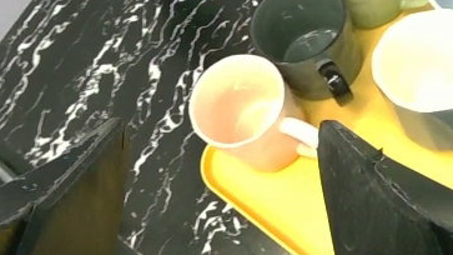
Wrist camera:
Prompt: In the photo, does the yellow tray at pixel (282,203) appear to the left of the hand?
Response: No.

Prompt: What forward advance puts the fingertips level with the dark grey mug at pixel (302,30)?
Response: About 0.267 meters.

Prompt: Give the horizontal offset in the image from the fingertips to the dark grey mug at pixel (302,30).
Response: Right: 0.078 meters.

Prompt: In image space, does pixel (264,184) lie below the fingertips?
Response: Yes.

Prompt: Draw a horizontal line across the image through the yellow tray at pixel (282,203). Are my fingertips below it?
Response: No.

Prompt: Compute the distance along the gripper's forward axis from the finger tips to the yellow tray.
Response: About 0.114 meters.

